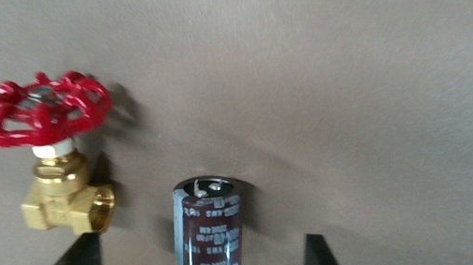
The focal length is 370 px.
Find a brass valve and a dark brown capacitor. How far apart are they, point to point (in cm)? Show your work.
Brass valve: pixel (49, 142), depth ≈ 13.2 cm
Dark brown capacitor: pixel (210, 238), depth ≈ 14.6 cm
Offset across the image ≈ 7.0 cm
Depth offset = 14.6 - 13.2 = 1.4 cm
Distance = sqrt(offset across the image^2 + depth offset^2) = sqrt(7.0^2 + 1.4^2) = 7.1 cm
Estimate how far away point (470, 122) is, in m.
0.14
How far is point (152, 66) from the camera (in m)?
0.17
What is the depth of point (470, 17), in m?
0.14
